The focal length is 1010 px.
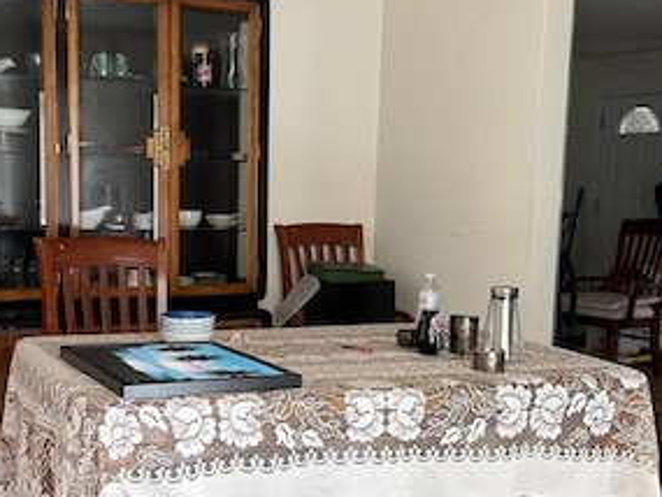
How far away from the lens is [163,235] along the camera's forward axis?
4181 mm

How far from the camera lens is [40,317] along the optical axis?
153 inches

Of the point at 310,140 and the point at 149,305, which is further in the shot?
the point at 310,140

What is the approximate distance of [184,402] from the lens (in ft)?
6.91

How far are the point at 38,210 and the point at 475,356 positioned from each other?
212 cm

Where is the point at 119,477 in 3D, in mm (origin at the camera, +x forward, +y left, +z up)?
(2027, 432, -467)

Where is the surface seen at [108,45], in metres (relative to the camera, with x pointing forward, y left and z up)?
(4.11, 0.91, 0.83)

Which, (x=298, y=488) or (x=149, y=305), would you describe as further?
(x=149, y=305)

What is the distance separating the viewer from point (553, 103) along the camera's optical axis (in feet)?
13.3

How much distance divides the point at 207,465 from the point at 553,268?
2333 mm

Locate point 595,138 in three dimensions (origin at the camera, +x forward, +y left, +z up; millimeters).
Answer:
(9667, -2488, 1035)

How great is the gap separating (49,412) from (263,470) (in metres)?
0.51

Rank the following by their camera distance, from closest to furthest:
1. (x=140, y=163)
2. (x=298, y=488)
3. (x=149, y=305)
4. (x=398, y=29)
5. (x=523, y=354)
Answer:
(x=298, y=488), (x=523, y=354), (x=149, y=305), (x=140, y=163), (x=398, y=29)

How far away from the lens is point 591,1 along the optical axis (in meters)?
6.63

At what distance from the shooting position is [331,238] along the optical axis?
4801 mm

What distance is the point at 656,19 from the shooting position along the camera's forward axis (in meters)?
7.38

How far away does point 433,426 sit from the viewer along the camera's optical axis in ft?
7.71

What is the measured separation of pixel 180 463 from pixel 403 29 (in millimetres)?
3268

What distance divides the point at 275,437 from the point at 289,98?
2956mm

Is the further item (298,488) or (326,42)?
(326,42)

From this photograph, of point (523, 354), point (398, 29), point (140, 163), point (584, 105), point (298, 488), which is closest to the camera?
point (298, 488)

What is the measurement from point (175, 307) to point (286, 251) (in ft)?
2.20

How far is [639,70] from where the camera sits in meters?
9.11
